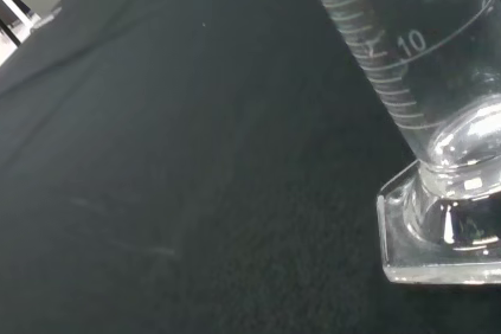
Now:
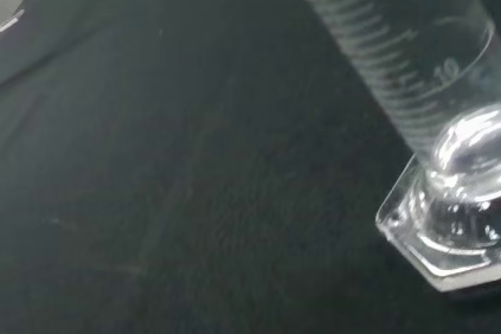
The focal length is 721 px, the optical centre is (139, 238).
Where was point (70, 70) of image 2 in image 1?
[106, 62]
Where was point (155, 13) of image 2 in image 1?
[199, 9]
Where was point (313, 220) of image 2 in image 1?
[370, 206]
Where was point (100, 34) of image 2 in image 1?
[139, 29]
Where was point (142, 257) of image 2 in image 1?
[174, 240]
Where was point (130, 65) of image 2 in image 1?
[170, 57]
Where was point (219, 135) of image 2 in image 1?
[265, 122]
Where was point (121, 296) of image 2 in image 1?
[149, 279]
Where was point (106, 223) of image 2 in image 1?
[136, 206]
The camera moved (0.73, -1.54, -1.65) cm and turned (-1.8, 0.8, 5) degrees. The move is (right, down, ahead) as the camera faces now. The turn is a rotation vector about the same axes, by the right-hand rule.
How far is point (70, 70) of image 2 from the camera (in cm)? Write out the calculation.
Match in image 1: (106, 62)
Lens distortion: small
Corrected for the turn = (106, 62) rotated by (1.8, -0.8, -5) degrees = (79, 42)
Shift in y = 42 − 70 = -28 px
Pixels from centre = 42 − 238 = -196 px
Depth = (focal length × move down − pixels from centre × move ahead) ÷ shift = (721 × (-1.54) − (-196) × (-1.65)) ÷ (-28) = (-1110.34 − 323.4) ÷ (-28) = -1433.74 ÷ (-28) = 51.2 cm
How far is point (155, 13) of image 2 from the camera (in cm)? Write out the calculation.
Match in image 1: (199, 9)
Lens distortion: small
Corrected for the turn = (199, 9) rotated by (1.8, -0.8, -5) degrees = (168, -20)
Shift in y = -20 − 13 = -33 px
Pixels from centre = -20 − 238 = -258 px
Depth = (focal length × move down − pixels from centre × move ahead) ÷ shift = (721 × (-1.54) − (-258) × (-1.65)) ÷ (-33) = (-1110.34 − 425.7) ÷ (-33) = -1536.04 ÷ (-33) = 46.5 cm
